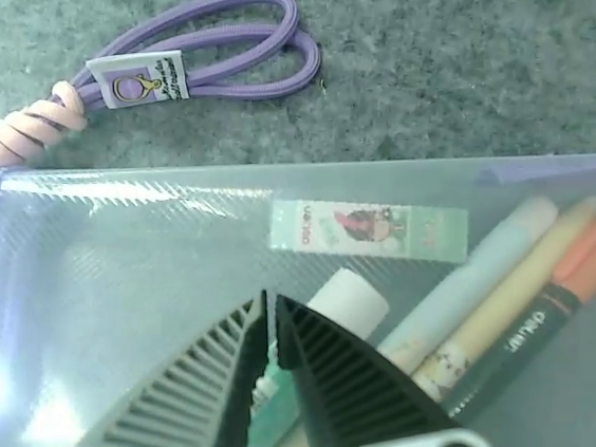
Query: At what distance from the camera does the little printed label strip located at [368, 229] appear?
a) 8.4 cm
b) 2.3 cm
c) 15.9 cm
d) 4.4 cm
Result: c) 15.9 cm
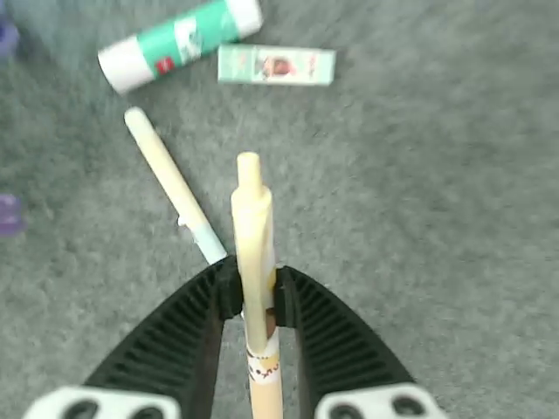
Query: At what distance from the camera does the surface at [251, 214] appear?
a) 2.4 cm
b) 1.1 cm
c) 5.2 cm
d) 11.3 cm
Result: d) 11.3 cm
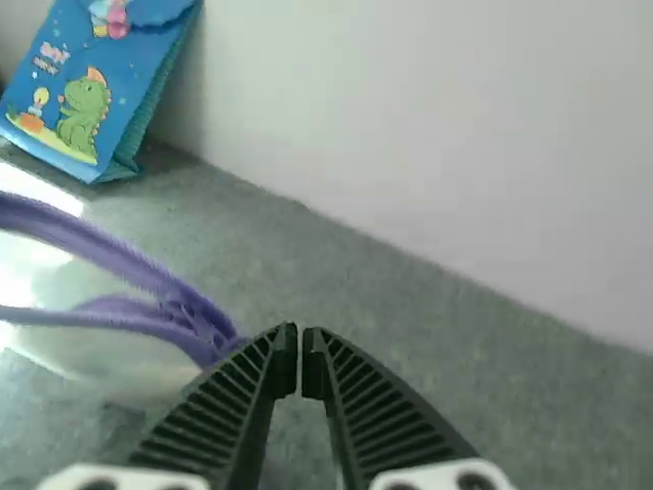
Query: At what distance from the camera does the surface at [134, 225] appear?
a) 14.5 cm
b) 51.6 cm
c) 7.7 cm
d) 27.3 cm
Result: b) 51.6 cm
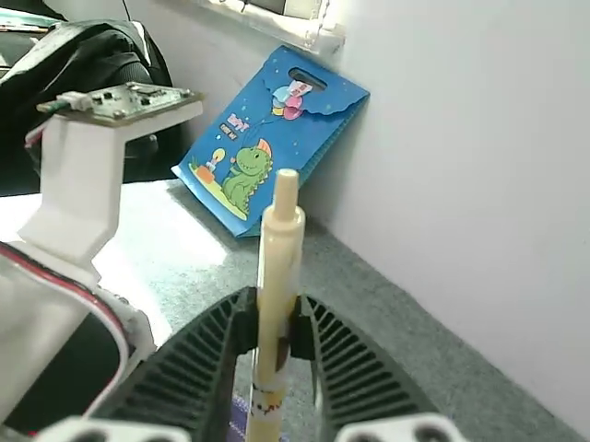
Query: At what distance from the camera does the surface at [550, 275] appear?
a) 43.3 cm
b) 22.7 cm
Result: a) 43.3 cm
